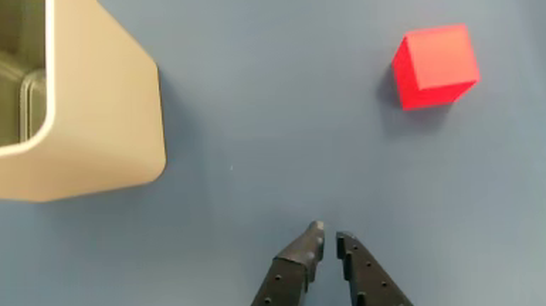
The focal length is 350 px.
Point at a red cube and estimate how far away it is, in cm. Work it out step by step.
Position in the image: (437, 64)
Edge pixels: (395, 76), (474, 56)
Span in pixels = √((474 - 395)² + (76 - 56)²) = 81 px
True span ≈ 3.7 cm
Distance = focal length × true span / span in pixels = 350 × 3.7 / 81 = 16.0 cm
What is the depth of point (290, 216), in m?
0.174
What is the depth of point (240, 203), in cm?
17.6
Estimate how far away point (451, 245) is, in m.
0.171
